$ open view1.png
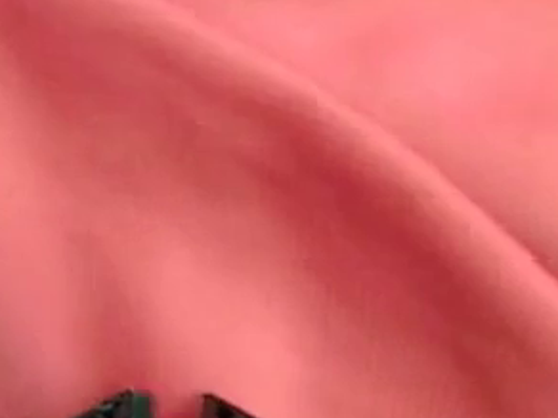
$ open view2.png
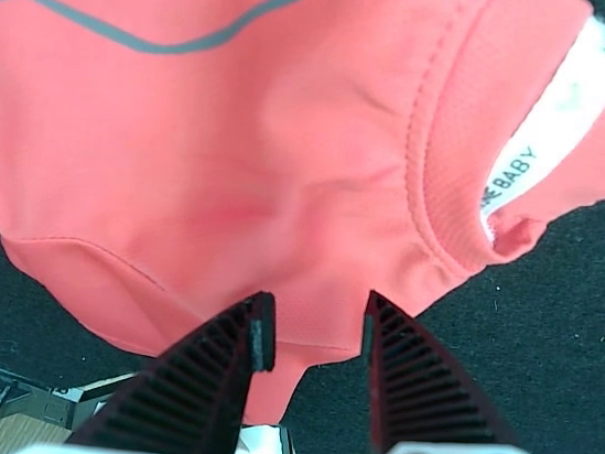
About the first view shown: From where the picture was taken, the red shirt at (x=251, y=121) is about 12.5 cm away.
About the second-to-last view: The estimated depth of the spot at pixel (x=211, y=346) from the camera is 12.9 cm.
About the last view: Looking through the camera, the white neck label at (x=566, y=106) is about 10.4 cm away.
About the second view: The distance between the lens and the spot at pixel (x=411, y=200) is 13.0 cm.
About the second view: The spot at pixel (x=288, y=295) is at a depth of 16.0 cm.
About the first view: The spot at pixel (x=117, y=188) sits 12.9 cm from the camera.
